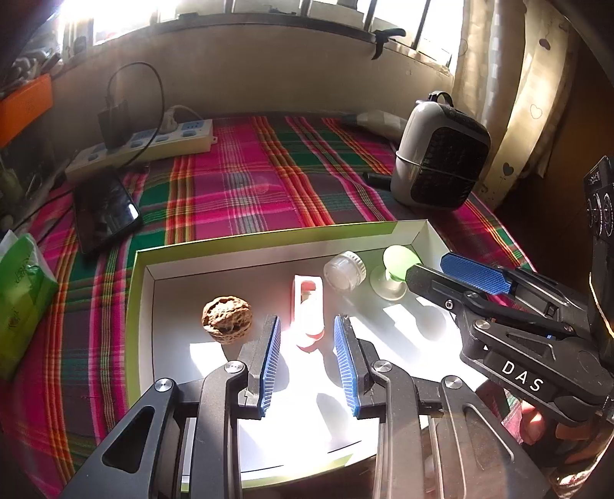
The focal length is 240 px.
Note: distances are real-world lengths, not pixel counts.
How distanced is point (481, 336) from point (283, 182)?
0.238 metres

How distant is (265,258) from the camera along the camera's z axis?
17.5 centimetres

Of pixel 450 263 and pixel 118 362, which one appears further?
pixel 450 263

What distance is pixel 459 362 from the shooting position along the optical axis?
0.499ft

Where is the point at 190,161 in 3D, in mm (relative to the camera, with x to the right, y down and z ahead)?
(-151, -130, 262)

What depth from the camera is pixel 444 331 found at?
16.8cm

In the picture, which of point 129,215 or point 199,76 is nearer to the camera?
point 129,215

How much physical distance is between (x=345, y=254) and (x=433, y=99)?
22.9 centimetres

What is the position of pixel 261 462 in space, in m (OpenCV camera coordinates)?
(-0.026, 0.117, 0.098)

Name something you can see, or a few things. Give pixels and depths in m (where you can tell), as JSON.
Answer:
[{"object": "black phone", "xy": [106, 208], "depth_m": 0.182}, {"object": "green suction-cup mushroom", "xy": [398, 260], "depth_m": 0.167}, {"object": "grey portable fan", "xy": [441, 158], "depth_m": 0.207}, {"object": "walnut", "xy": [226, 319], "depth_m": 0.125}, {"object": "green tissue pack", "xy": [23, 303]}, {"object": "clear ribbed cap", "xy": [345, 270]}]

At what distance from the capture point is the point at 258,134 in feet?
1.091

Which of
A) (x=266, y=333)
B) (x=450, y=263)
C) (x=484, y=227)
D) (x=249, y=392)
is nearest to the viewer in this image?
(x=249, y=392)

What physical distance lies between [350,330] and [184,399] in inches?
2.98

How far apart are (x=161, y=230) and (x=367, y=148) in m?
0.337

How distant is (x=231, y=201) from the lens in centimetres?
22.2

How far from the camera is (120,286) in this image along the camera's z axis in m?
0.147

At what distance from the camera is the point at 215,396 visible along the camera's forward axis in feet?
0.204

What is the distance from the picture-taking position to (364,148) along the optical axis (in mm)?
358
